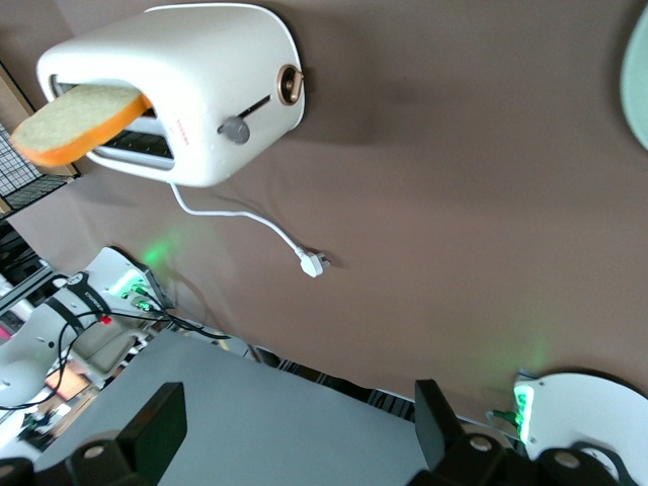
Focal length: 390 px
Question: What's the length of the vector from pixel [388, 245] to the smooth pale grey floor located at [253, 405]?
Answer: 64.2 cm

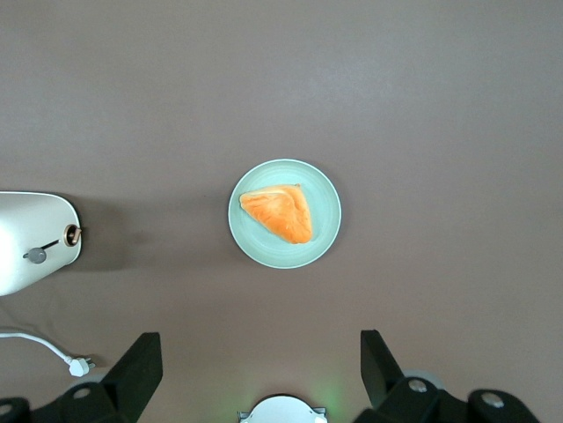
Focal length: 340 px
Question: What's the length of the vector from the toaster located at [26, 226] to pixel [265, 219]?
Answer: 36.2 cm

